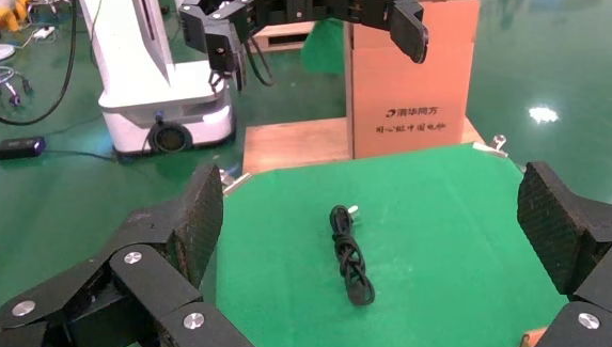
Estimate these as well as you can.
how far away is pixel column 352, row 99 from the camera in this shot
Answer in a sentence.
The depth is 1.67m.
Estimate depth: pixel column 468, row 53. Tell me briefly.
1.55m.
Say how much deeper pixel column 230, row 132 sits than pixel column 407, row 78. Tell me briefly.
Approximately 0.95m.
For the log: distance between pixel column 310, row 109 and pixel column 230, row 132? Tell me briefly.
Roughly 0.50m.
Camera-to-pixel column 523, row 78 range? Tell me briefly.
2.58m, roughly.
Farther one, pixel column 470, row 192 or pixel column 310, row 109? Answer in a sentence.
It's pixel column 310, row 109.
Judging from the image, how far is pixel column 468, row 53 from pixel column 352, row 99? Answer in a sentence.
I get 0.43m.
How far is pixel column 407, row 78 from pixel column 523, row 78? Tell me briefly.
Best guess: 1.34m.
